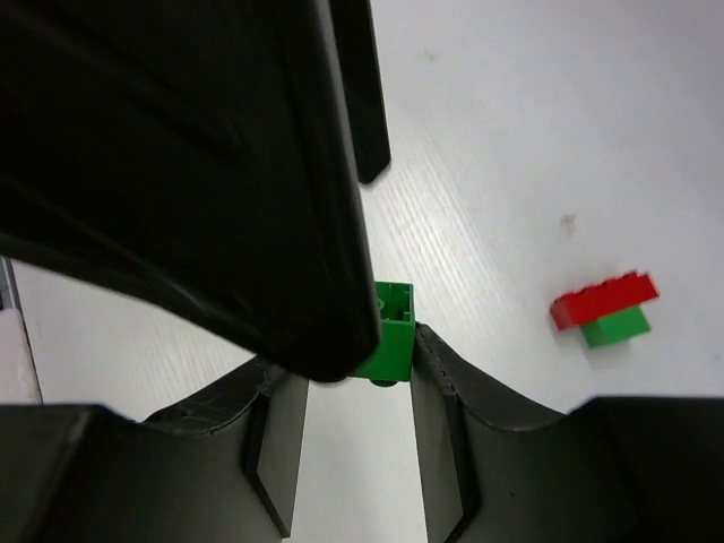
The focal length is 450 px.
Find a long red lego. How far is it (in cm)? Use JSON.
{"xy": [579, 308], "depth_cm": 30.4}
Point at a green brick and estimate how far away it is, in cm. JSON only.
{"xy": [617, 327], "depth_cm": 29.9}
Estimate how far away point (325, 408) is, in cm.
32.9
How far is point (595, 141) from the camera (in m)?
0.368
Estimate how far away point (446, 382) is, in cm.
9.2
